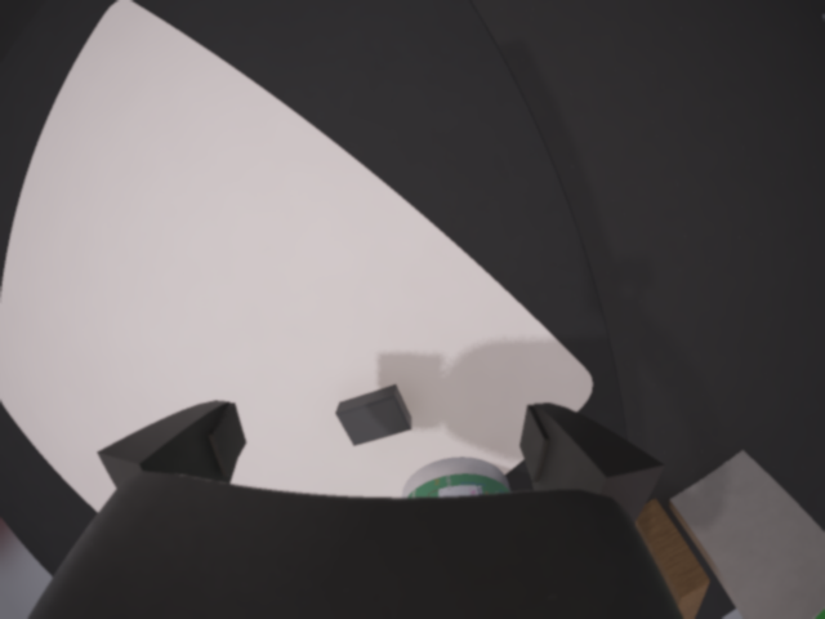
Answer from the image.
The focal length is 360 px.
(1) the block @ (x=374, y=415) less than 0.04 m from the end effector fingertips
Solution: No
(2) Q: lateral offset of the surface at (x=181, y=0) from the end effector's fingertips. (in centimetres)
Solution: 12.2 cm left.
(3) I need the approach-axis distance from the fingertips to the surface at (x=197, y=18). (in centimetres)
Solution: 8.9 cm more.
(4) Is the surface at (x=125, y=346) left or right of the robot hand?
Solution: Left.
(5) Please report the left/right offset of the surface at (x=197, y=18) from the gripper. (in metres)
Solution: I'd say 0.106 m left.
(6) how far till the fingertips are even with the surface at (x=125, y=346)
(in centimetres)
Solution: Approx. 8.0 cm.
